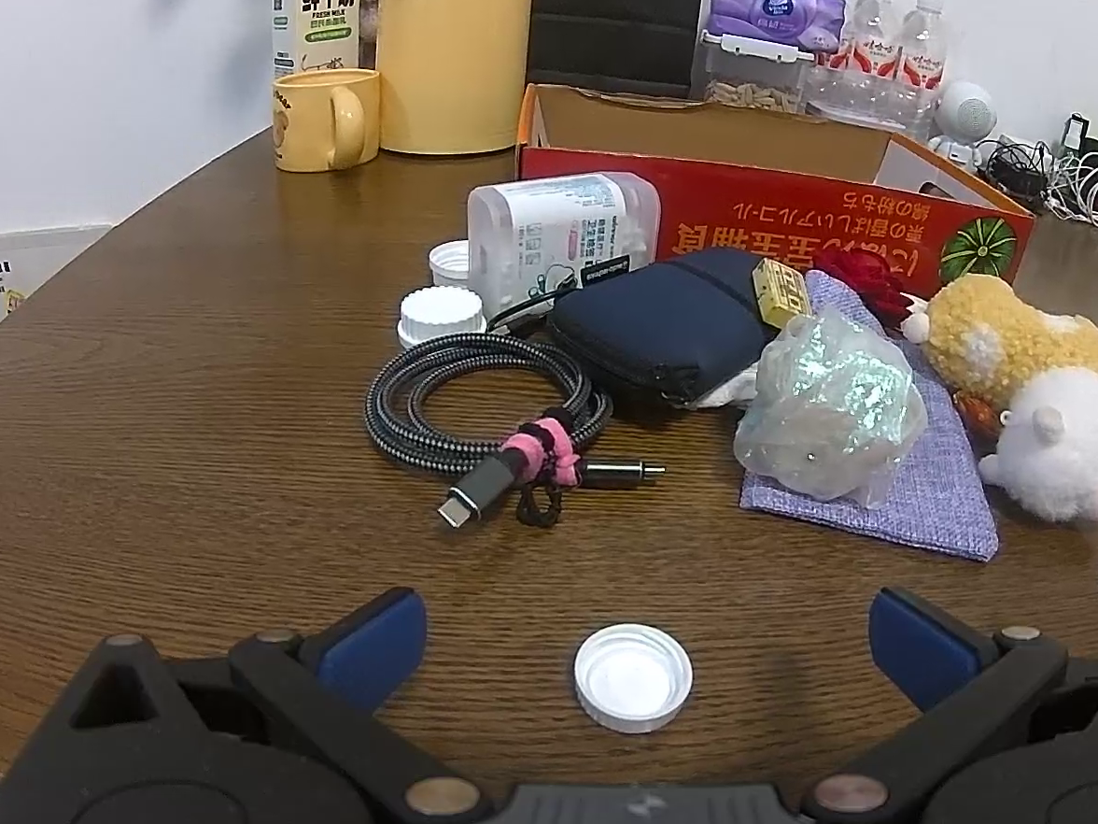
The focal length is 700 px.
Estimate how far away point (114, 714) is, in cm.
6.7
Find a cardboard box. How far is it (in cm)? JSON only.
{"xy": [781, 186], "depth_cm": 36.6}
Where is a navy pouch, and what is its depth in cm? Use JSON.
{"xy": [666, 330], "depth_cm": 26.5}
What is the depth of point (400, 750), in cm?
6.6
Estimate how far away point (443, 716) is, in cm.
16.3
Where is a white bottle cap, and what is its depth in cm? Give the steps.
Location: (635, 675)
Endpoints: (574, 678), (692, 678)
Size in pixels = 692 - 574 = 118 px
Physical size ≈ 3.1 cm
Distance = focal length * physical size / size in pixels = 700 * 3.1 / 118 = 18.4 cm
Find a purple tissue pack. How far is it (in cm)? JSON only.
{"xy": [749, 5], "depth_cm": 60.9}
